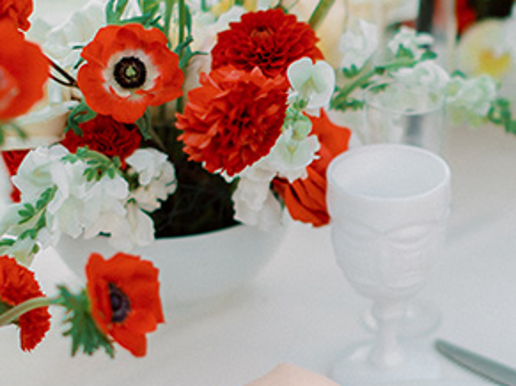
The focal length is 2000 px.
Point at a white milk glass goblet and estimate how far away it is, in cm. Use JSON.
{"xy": [387, 248], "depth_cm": 133.1}
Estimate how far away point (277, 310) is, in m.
1.491
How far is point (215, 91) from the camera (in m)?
1.245
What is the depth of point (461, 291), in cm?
151.0
